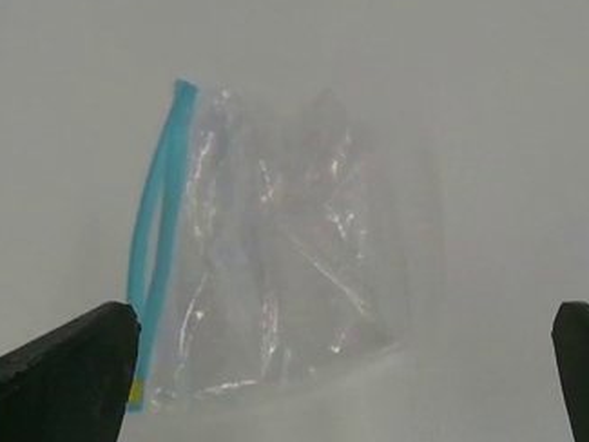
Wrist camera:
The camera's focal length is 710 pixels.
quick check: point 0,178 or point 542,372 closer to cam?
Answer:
Point 542,372.
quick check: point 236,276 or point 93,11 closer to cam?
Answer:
Point 236,276.
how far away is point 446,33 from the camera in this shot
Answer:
56.3 cm.
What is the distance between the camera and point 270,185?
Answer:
52.6 cm.
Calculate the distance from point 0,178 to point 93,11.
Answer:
16.4 cm.
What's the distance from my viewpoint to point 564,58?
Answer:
54.0 cm.
